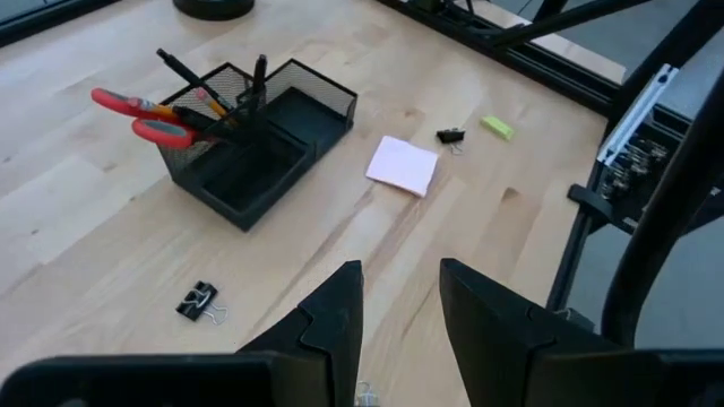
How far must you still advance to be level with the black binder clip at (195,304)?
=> 0.176 meters
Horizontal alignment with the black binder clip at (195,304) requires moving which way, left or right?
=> Left
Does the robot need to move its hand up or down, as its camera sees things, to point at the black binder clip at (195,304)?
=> Down
